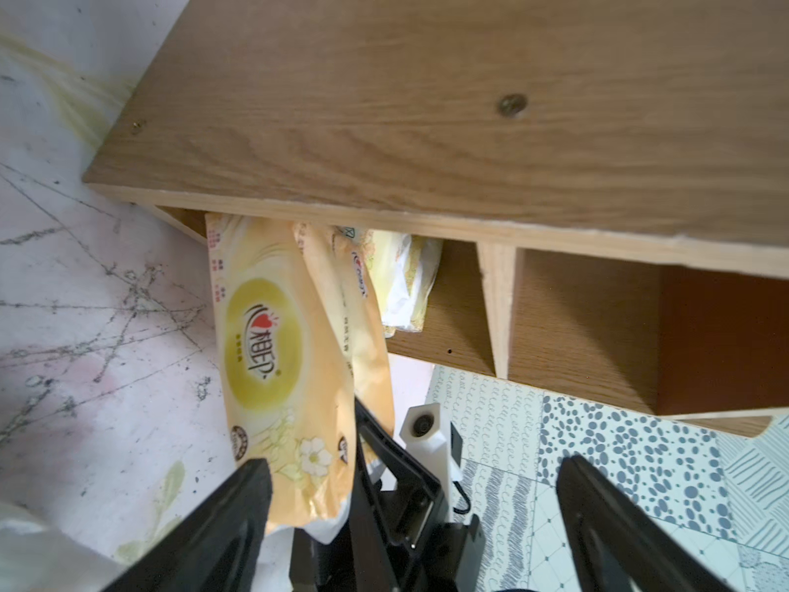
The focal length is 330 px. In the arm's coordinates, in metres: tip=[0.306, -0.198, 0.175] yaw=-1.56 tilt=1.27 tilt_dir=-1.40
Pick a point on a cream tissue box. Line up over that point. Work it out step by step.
Cream tissue box: pixel (275, 358)
Where the gripper would land: (61, 380)
Offset right in the picture ≈ 0.019 m
Offset up in the picture ≈ 0.015 m
Picture right, in the arm's axes = (cos(yaw), sin(yaw)) = (cos(-1.56), sin(-1.56)) = (0.011, -1.000)
Picture up, in the arm's axes = (-sin(yaw), cos(yaw)) = (1.000, 0.011)
Move = offset right × picture right + offset up × picture up = 0.019 × (0.011, -1.000) + 0.015 × (1.000, 0.011) = (0.015, -0.019) m
Target = tip + move = (0.306, -0.198) + (0.015, -0.019) = (0.321, -0.217) m
Length of the move = √(0.015² + (-0.019)²) = 0.024 m
Already lined up (within 0.02 m)? 0.024 ≥ 0.02, so no
